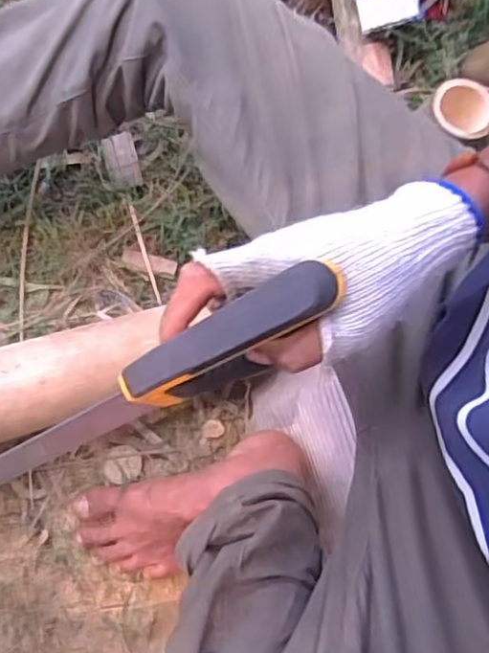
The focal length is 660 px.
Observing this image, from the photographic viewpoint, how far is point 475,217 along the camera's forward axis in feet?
1.218

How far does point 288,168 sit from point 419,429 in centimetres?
22.0

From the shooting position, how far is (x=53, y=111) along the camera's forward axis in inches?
22.47

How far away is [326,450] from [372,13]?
498 mm

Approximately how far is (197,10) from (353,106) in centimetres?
14.6

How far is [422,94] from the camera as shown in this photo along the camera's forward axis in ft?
2.795

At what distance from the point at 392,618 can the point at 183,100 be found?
411mm

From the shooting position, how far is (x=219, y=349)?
1.097 ft

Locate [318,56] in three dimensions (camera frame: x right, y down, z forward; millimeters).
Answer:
(53, -216, 558)

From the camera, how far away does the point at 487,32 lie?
905 mm

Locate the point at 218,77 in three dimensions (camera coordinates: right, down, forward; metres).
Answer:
(-0.026, -0.197, 0.539)

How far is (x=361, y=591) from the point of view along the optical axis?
1.424ft

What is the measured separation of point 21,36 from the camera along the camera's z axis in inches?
22.60

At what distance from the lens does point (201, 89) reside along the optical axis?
539 millimetres

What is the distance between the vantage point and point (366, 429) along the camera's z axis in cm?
49.4

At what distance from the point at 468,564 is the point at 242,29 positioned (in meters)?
0.428

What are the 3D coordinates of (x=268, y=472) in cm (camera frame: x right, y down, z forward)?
(1.7, 13.6, 61.5)

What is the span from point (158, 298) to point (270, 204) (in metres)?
0.273
